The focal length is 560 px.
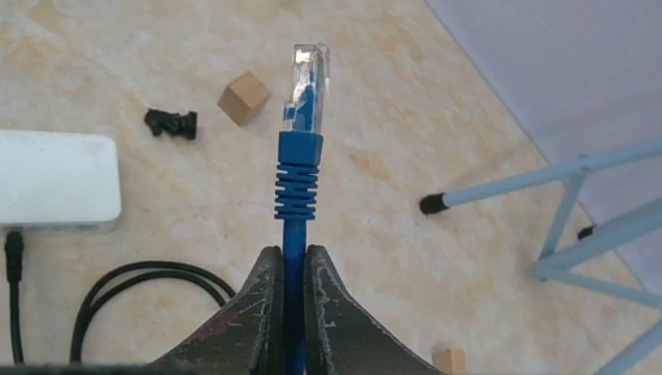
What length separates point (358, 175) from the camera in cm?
53.6

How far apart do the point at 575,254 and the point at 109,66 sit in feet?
1.455

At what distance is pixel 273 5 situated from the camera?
590 millimetres

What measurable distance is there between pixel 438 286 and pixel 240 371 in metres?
0.467

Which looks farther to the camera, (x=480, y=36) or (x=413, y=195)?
(x=480, y=36)

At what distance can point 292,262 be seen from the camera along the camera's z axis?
0.129 metres

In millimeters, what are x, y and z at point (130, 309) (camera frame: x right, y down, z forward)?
(-137, 83, 379)

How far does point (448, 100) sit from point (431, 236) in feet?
0.624

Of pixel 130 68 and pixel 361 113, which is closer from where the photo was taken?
pixel 130 68

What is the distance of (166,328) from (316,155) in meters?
0.293

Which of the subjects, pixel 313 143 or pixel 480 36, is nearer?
pixel 313 143

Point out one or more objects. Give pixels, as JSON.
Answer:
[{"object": "blue cable", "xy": [296, 210]}]

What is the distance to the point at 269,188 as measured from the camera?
479 millimetres

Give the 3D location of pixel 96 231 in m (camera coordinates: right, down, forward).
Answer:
(-0.165, 0.031, 0.389)

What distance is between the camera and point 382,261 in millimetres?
502

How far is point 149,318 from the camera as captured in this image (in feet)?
1.256

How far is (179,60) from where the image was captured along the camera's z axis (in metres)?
0.498

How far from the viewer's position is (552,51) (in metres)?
0.682
